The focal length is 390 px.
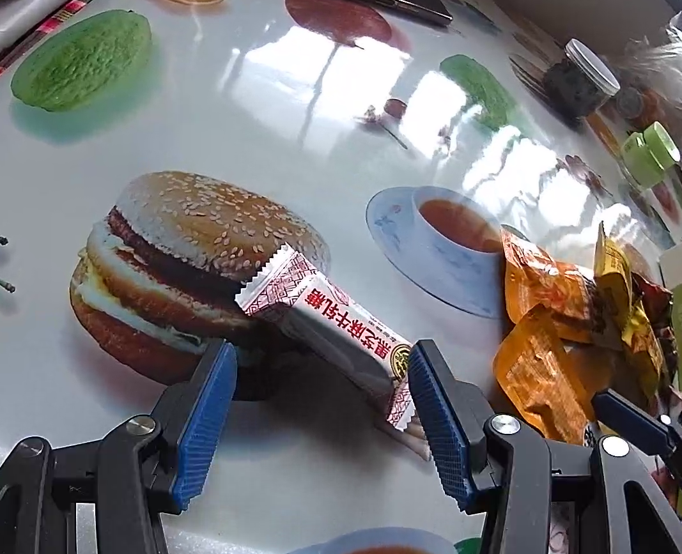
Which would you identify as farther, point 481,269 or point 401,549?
point 481,269

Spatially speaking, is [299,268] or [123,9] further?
[123,9]

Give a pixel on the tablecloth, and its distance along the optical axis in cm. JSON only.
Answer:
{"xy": [258, 89], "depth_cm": 18.0}

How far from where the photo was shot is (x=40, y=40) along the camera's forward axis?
143mm

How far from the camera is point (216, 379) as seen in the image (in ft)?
0.318

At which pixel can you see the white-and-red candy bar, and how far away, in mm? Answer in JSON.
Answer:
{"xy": [322, 322], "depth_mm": 126}

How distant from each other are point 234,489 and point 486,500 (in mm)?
83

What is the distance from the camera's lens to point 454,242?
7.38 inches

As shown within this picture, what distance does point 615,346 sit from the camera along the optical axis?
0.207 metres

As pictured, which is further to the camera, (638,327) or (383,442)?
(638,327)

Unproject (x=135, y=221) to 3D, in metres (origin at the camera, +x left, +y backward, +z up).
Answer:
(0.077, -0.133, 0.020)

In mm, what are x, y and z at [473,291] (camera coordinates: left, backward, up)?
(-63, -180, -8)

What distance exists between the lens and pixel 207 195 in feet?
0.486

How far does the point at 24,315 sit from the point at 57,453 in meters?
0.066

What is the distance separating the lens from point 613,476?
5.7 cm

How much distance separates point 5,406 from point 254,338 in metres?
0.095

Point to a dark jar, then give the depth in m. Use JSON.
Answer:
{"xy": [581, 79], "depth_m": 0.292}

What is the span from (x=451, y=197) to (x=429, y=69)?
0.116 m

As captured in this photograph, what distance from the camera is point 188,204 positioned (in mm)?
143

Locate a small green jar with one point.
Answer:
(651, 153)

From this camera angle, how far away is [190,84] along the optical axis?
16.6 cm
